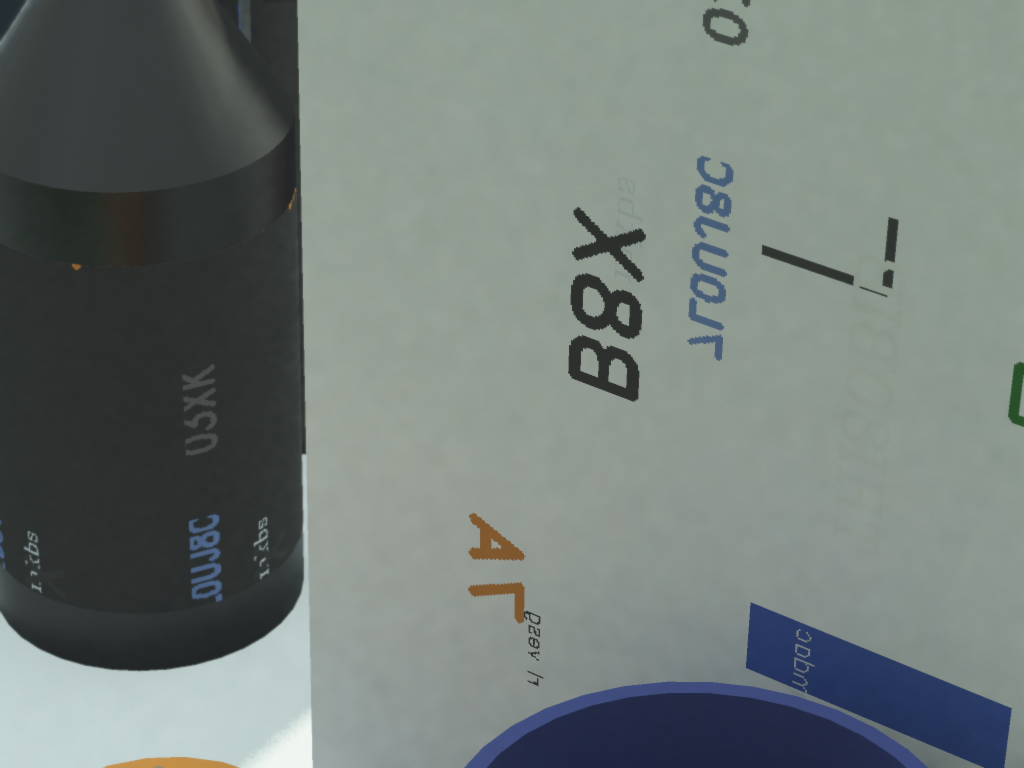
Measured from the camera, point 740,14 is 46.8 centimetres away.
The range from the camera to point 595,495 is 52.9 centimetres.
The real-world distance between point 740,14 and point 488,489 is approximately 11.3 centimetres.
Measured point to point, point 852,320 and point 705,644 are 7.5 centimetres apart.
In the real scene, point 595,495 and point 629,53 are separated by 8.4 centimetres, point to point.
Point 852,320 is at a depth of 48.0 centimetres.
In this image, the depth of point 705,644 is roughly 52.9 centimetres.
